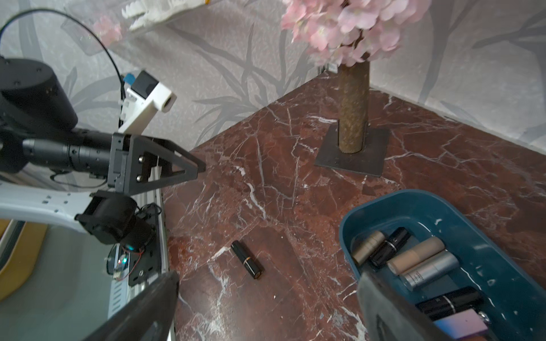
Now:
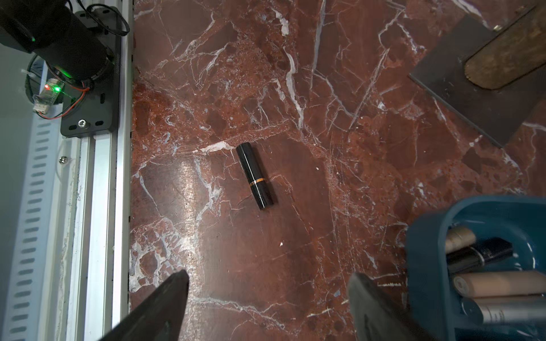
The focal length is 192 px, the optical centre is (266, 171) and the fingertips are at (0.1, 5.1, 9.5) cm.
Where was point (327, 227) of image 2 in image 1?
[299, 271]
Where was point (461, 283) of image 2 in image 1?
[391, 267]
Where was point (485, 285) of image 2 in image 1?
[401, 261]
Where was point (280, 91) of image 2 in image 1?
[248, 204]
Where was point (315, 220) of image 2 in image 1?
[290, 270]
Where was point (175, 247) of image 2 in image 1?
[207, 332]
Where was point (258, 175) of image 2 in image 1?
[247, 256]
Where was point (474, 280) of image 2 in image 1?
[394, 260]
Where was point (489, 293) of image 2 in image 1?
[407, 265]
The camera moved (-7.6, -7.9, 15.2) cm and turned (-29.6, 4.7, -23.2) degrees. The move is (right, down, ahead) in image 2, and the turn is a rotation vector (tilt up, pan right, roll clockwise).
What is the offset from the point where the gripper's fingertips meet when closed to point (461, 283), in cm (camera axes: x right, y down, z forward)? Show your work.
In image 1: (391, 267)
Lens distortion: small
With the camera's turn undone = (391, 267) rotated by (29.6, -4.7, 23.2) degrees = (333, 192)
Disparity in x = 333 - 461 = -128 px
Pixels from centre = 333 - 266 = 67 px
Depth = (focal length · move right - pixels from centre · move ahead) / disparity = (192 · (-7.6) - 67 · 15.2) / (-128) = (-1459.2 - 1018.4) / (-128) = -2477.6 / (-128) = 19.4 cm
Right of the camera ≈ 19.7 cm
Down from the camera ≈ 10.5 cm
Offset = (right, down, depth) - fingertips = (19.7, 10.5, 19.4) - (0.1, 5.1, 9.5) = (19.6, 5.4, 9.9) cm
If I closed now, would that point be between the fingertips? no
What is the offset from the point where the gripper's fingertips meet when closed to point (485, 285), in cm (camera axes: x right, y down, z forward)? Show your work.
In image 1: (401, 261)
Lens distortion: small
With the camera's turn undone = (401, 261) rotated by (29.6, -4.7, 23.2) degrees = (343, 191)
Disparity in x = 343 - 485 = -142 px
Pixels from centre = 343 - 266 = 77 px
Depth = (focal length · move right - pixels from centre · move ahead) / disparity = (192 · (-7.6) - 77 · 15.2) / (-142) = (-1459.2 - 1170.4) / (-142) = -2629.6 / (-142) = 18.5 cm
Right of the camera ≈ 21.1 cm
Down from the camera ≈ 10.2 cm
Offset = (right, down, depth) - fingertips = (21.1, 10.2, 18.5) - (0.1, 5.1, 9.5) = (21.0, 5.1, 9.0) cm
If I closed now, would that point be between the fingertips? no
